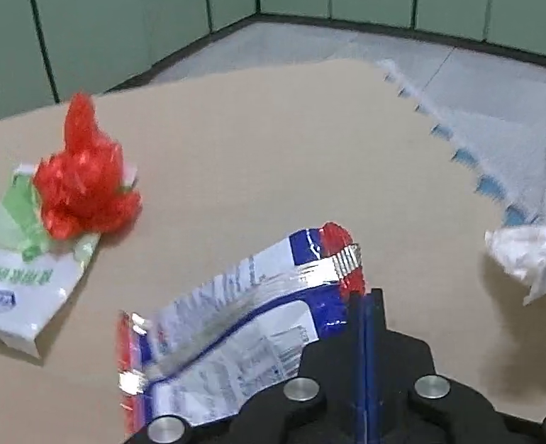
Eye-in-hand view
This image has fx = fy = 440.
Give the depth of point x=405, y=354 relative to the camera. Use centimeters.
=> ~9.1 centimeters.
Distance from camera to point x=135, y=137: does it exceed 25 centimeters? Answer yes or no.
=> Yes.
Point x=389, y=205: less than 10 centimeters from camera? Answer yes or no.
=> No.
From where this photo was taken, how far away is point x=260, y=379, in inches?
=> ~5.6 inches.
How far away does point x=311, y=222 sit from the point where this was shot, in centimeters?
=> ~26.2 centimeters.
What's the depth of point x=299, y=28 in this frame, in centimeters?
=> ~216.3 centimeters.
